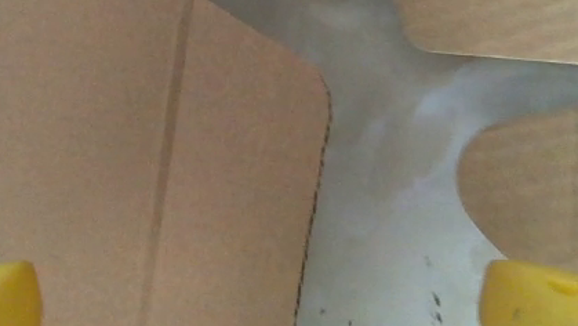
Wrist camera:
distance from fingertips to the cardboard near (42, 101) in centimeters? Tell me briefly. Distance from the claw tips to the cardboard near (42, 101) is estimated at 9.3 centimeters.
